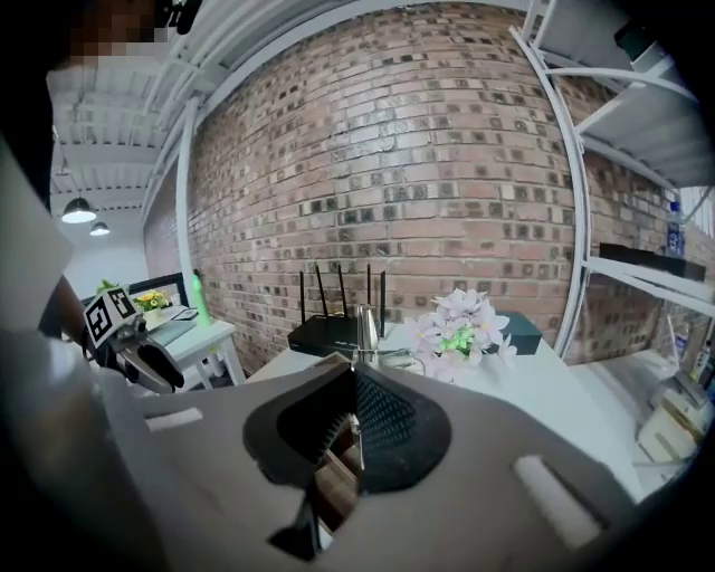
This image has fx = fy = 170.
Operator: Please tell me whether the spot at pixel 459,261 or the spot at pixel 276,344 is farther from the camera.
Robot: The spot at pixel 276,344.
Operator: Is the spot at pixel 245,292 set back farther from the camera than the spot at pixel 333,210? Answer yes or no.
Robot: Yes.
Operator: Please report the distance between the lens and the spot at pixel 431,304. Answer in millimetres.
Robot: 537 mm.
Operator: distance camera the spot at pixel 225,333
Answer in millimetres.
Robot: 575 mm.
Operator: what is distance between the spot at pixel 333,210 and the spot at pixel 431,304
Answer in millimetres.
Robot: 484 mm.
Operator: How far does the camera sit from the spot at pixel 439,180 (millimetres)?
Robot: 441 mm.
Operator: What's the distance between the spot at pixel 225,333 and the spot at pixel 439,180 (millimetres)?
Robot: 961 mm.
